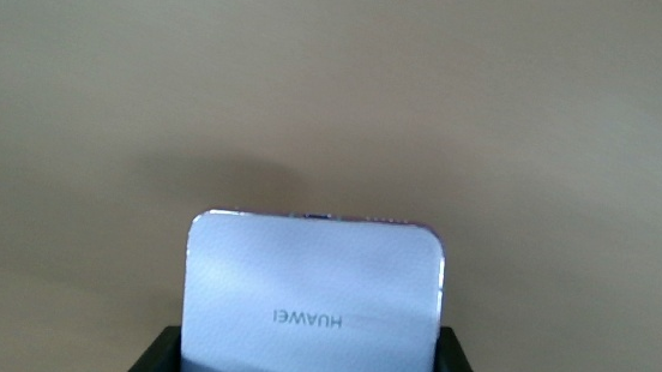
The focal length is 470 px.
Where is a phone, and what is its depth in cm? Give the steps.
Position in the image: (310, 329)
Endpoints: (181, 334), (435, 348)
Size in the image = √((435 − 181)² + (348 − 334)²) = 254 px
Real size ≈ 7.2 cm
Depth = focal length × real size / size in the image = 470 × 7.2 / 254 = 13.3 cm
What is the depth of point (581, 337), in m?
0.23
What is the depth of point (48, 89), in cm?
18.5
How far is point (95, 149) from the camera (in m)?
0.19
